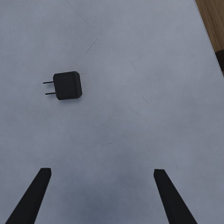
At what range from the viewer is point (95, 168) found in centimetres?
21.4

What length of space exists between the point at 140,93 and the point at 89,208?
177 millimetres

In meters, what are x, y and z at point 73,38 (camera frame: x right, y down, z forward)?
(-0.042, -0.081, 0.178)

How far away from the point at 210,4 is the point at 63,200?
0.872 metres

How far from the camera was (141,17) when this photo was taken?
0.164 m

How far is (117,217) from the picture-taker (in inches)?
8.96

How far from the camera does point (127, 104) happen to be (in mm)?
187

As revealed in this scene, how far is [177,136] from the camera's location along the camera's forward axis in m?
0.187

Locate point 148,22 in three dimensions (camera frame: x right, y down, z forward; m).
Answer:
(0.036, -0.088, 0.164)

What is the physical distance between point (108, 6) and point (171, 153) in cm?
17.4

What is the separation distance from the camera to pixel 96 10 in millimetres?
168

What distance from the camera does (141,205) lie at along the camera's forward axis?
0.217m

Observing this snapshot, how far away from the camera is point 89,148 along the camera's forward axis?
208 millimetres

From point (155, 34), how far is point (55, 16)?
108 millimetres

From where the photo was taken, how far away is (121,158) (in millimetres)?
205

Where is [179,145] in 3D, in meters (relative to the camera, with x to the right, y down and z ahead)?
(0.076, 0.038, 0.189)
